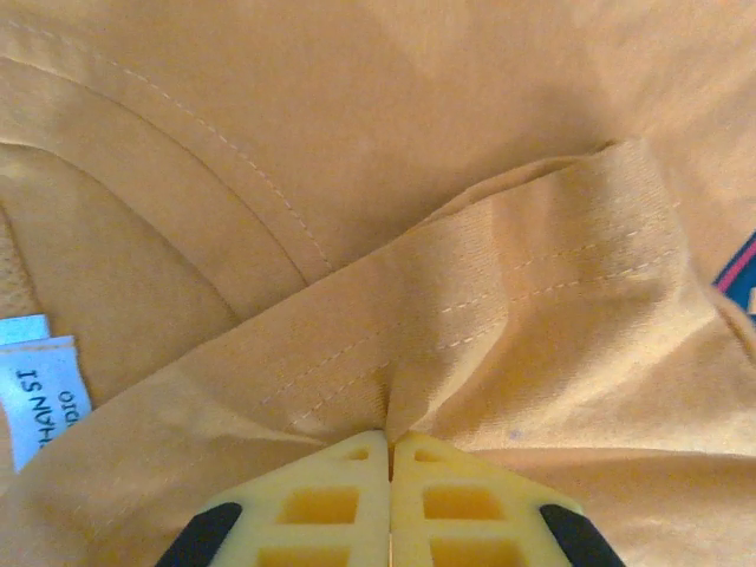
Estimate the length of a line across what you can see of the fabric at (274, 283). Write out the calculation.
Real size ~ 14.6 cm
Opposite edges: (33, 283), (708, 283)
Size in pixels = 708 - 33 = 675 px
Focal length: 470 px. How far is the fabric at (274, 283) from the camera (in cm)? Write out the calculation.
Depth = focal length * real size / size in pixels = 470 * 14.6 / 675 = 10.2 cm
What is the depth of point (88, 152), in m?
0.092
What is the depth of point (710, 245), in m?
0.102
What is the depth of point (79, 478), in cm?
9.5
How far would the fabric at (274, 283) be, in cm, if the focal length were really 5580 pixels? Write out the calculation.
Depth = focal length * real size / size in pixels = 5580 * 14.6 / 675 = 120.7 cm
